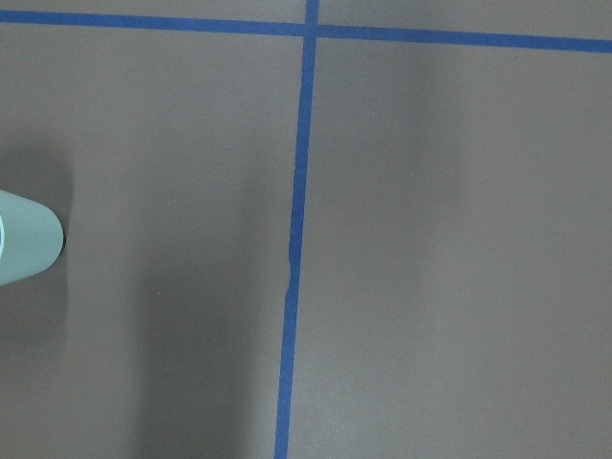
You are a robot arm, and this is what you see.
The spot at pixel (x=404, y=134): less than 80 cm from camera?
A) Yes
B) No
A)

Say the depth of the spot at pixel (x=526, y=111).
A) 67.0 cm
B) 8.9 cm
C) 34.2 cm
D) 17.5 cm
C)

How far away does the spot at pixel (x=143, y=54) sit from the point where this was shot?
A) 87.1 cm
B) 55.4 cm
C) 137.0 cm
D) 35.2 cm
D)

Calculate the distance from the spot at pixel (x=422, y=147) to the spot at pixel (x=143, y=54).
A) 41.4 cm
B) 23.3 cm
B)

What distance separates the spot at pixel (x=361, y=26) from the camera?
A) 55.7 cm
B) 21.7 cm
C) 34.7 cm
C)

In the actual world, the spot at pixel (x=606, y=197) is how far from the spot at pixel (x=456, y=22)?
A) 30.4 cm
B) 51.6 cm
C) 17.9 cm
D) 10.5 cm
C)

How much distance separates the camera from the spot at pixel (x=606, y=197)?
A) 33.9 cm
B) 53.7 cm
A)

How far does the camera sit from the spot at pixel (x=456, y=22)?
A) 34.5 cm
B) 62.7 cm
A)

